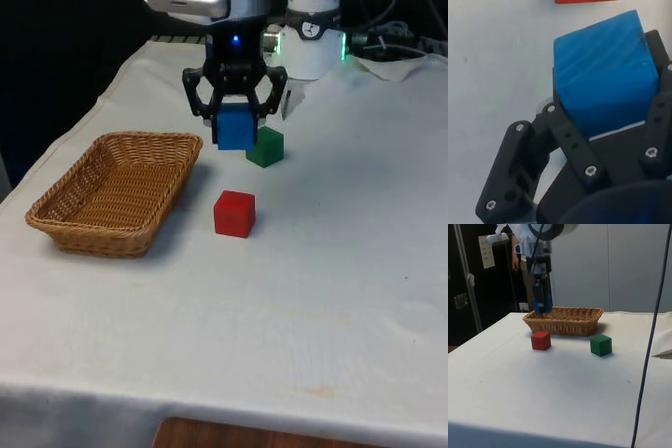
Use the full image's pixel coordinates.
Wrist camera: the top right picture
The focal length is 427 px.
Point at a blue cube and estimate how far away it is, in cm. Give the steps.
Location: (605, 71)
Opposite edges: (557, 94), (653, 59)
Span in the image = sqrt((653 - 557)**2 + (94 - 59)**2) = 102 px
Physical span ~ 4.1 cm
Distance from the camera = focal length * physical span / span in the image = 427 * 4.1 / 102 = 17.2 cm
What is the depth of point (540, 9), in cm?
37.7
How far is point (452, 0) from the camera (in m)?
0.37
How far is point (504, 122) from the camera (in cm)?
45.4
